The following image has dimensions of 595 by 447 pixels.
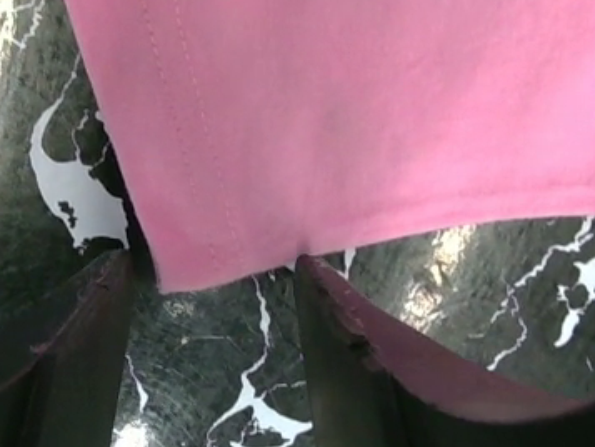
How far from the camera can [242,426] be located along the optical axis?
0.174m

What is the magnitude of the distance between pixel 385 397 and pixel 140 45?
84mm

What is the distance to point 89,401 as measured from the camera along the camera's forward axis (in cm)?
10.8

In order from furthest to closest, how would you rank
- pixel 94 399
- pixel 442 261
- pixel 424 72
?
pixel 442 261 > pixel 424 72 > pixel 94 399

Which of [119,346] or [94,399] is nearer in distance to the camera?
[94,399]

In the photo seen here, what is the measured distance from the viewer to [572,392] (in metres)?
0.188

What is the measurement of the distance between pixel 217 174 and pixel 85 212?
31 millimetres

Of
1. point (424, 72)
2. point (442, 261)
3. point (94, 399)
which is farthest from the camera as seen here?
point (442, 261)

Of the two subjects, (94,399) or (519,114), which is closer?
(94,399)

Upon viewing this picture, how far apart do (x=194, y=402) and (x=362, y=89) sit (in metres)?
0.090

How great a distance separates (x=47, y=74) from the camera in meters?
0.128

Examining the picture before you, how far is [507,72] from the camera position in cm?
13.5

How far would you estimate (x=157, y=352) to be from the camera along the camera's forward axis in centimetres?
16.0

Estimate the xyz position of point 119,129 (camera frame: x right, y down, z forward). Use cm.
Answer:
(-3.8, -2.0, 13.4)

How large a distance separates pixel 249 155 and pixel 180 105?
0.018m

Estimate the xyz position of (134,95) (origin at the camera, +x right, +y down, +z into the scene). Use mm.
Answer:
(-34, -26, 131)

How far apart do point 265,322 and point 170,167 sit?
0.048 metres

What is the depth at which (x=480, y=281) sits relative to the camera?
0.550 ft

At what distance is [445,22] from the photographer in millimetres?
130

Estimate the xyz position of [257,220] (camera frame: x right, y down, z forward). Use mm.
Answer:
(-9, -1, 145)

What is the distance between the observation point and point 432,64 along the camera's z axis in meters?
0.134

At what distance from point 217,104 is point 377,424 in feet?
0.247
